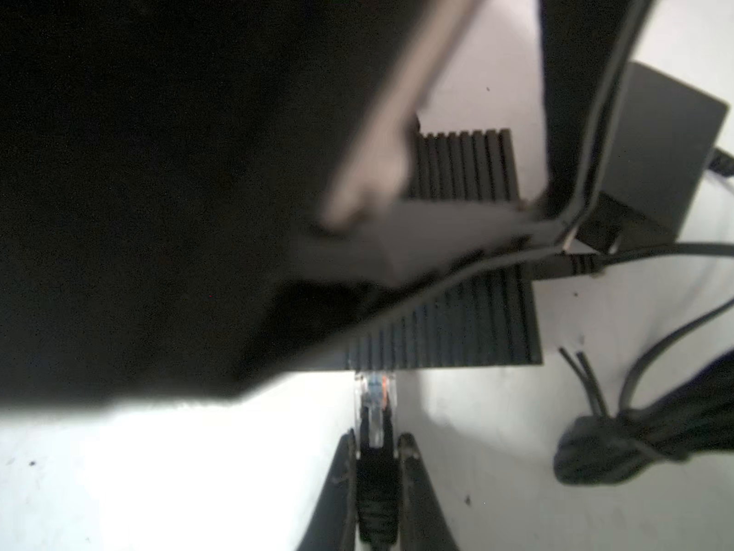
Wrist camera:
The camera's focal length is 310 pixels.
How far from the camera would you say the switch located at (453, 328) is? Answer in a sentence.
Looking through the camera, the switch located at (453, 328) is about 8.0 centimetres away.

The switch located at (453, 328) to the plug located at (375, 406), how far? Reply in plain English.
Straight-line distance, the switch located at (453, 328) to the plug located at (375, 406): 3.1 centimetres.

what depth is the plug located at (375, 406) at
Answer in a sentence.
The distance from the camera to the plug located at (375, 406) is 8.9 centimetres.

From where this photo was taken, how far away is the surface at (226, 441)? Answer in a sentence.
The camera depth at the surface at (226, 441) is 10.2 centimetres.

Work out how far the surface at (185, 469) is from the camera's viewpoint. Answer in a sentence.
From the viewpoint of this photo, the surface at (185, 469) is 10.1 centimetres away.

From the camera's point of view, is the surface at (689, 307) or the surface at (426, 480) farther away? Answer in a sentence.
Ranking the surface at (426, 480) and the surface at (689, 307) by depth, the farther comes out as the surface at (689, 307).

